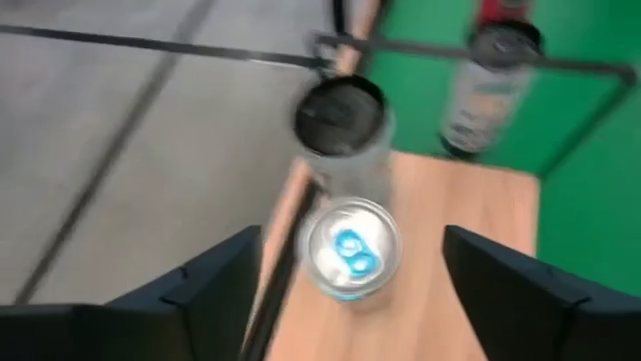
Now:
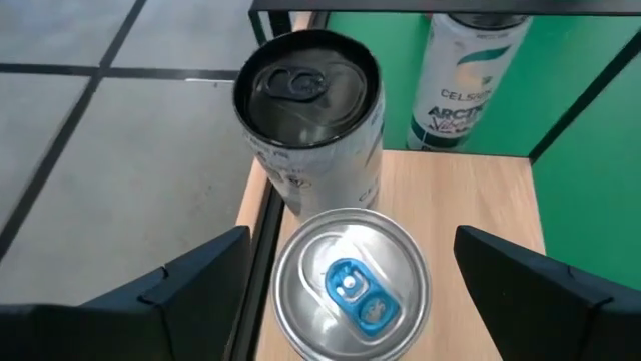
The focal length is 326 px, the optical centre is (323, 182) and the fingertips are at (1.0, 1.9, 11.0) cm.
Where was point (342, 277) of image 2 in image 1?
[346, 240]
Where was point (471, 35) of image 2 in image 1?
[484, 70]
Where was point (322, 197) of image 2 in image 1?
[344, 187]
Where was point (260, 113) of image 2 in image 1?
[307, 129]
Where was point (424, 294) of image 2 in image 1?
[397, 259]
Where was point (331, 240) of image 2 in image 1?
[344, 217]
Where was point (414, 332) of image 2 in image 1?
[387, 280]
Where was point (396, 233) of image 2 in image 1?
[387, 220]
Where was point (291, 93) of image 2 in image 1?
[328, 118]
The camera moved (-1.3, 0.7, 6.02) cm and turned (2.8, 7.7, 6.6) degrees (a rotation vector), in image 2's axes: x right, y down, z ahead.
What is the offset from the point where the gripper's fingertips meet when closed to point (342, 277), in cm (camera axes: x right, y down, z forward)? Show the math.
In image 1: (346, 240)
Lens distortion: small
Corrected for the turn = (346, 240) rotated by (-2.8, -7.7, -6.6) degrees = (310, 256)
Shift in x = 310 − 342 = -32 px
Pixels from centre = 310 − 323 = -13 px
Depth = (focal length × move right − pixels from centre × move ahead) ÷ shift = (326 × (-1.3) − (-13) × 6.02) ÷ (-32) = (-423.8 − (-78.26)) ÷ (-32) = -345.54 ÷ (-32) = 10.8 cm
Right of the camera = (x − centre x) × depth ÷ focal length = (342 − 323) × 10.8 ÷ 326 = 0.6 cm
Down from the camera = (y − centre y) × depth ÷ focal length = (277 − 182) × 10.8 ÷ 326 = 3.1 cm
From the fingertips = (right, down, depth) − fingertips = (0.6, 3.1, 10.8) − (1.0, 1.9, 11.0) = (-0.4, 1.2, -0.2) cm
Would the fingertips close on that exact spot? maybe
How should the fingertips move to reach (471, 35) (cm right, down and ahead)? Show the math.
In image 1: (484, 70)
Lens distortion: small
Corrected for the turn = (484, 70) rotated by (-2.8, -7.7, -6.6) degrees = (419, 79)
Shift in x = 419 − 471 = -52 px
Pixels from centre = 419 − 323 = 96 px
Depth = (focal length × move right − pixels from centre × move ahead) ÷ shift = (326 × (-1.3) − 96 × 6.02) ÷ (-52) = (-423.8 − 577.92) ÷ (-52) = -1001.72 ÷ (-52) = 19.3 cm
Right of the camera ≈ 8.8 cm
Down from the camera ≈ -8.8 cm
From the fingertips = (right, down, depth) − fingertips = (8.8, -8.8, 19.3) − (1.0, 1.9, 11.0) = (7.8, -10.7, 8.3) cm
Would the fingertips close on that exact spot? no
